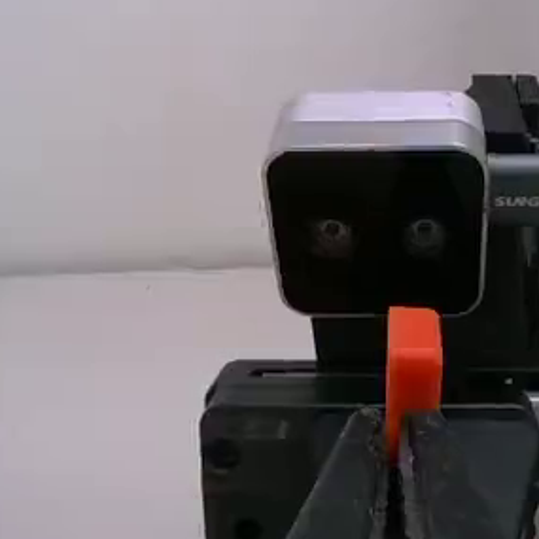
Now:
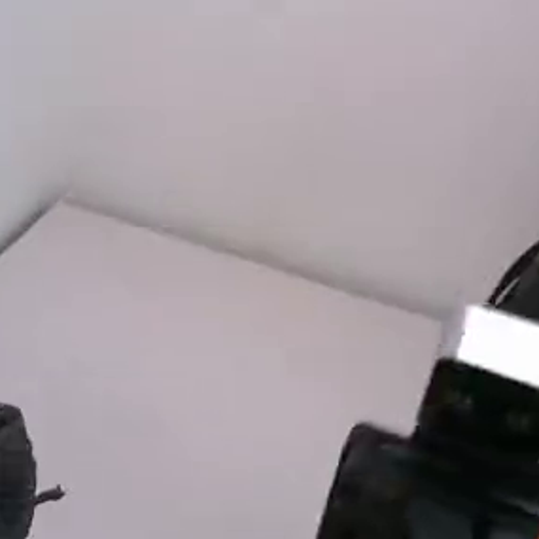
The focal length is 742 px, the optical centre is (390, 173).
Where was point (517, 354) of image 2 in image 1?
moved
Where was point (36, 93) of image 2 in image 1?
out of view
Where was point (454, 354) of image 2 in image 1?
moved
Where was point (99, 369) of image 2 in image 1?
[14, 447]
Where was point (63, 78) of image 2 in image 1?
out of view
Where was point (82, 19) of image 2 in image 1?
out of view
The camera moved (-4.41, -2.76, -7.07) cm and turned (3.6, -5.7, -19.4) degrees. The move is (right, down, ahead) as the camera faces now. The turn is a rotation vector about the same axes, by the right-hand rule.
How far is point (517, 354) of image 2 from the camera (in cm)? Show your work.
In image 1: it moved, so can't triangulate
Depth by eye ≈ 22.4 cm
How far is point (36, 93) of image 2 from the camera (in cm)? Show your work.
In image 1: out of view, so can't triangulate
Depth by eye ≈ 84.9 cm
